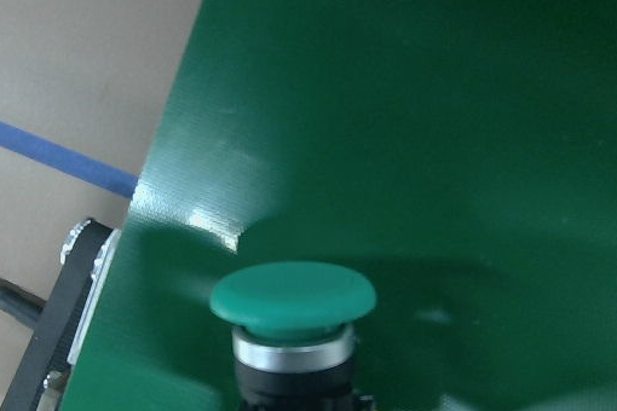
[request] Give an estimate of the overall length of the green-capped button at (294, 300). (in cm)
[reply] approximately 4.0 cm
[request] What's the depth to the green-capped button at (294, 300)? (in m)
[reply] approximately 0.130 m
